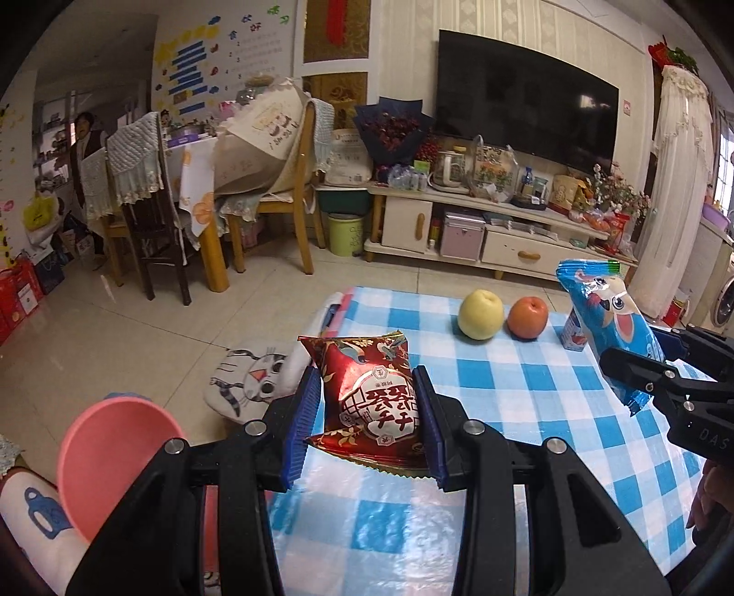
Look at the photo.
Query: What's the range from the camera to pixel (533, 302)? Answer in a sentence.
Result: That's 17.1 inches.
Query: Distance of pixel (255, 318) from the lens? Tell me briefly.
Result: Roughly 46.3 inches.
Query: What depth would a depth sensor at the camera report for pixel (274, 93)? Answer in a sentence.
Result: The depth is 35.1 inches.
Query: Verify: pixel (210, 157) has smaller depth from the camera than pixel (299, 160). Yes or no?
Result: yes
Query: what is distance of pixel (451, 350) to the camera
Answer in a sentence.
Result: The camera is 16.7 inches from pixel (451, 350).
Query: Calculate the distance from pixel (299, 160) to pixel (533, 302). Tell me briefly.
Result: About 45.0 inches.
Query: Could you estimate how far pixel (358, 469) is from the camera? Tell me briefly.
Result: Roughly 10.4 inches.
